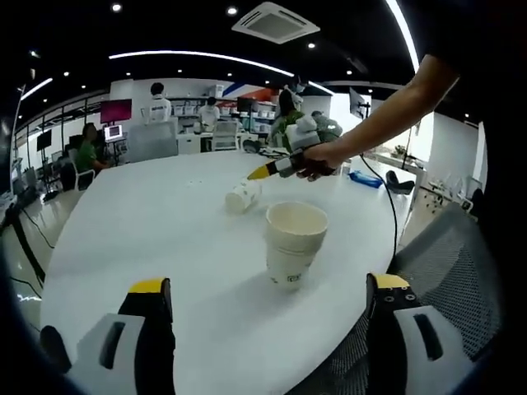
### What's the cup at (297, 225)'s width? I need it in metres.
Approximately 0.058 metres.

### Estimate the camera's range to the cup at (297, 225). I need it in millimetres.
Approximately 225 millimetres.

